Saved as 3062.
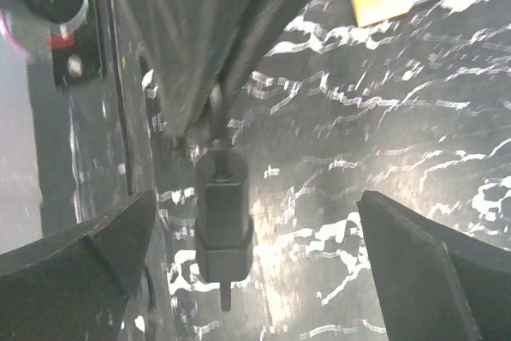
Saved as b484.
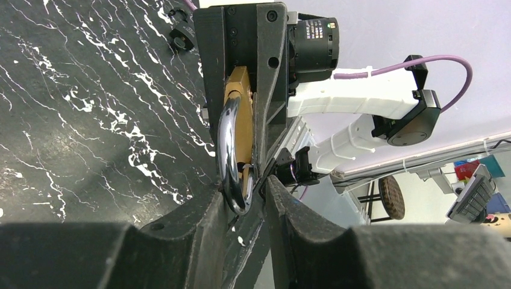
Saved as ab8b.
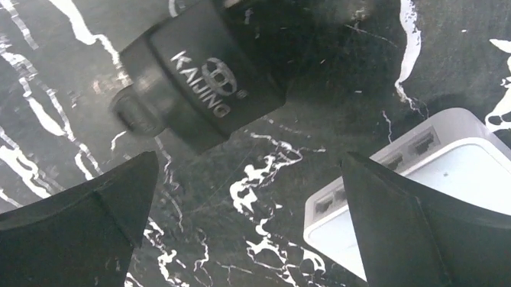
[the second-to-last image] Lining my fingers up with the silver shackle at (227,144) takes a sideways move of 8 mm left.
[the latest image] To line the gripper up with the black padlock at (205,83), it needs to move 17 mm left.
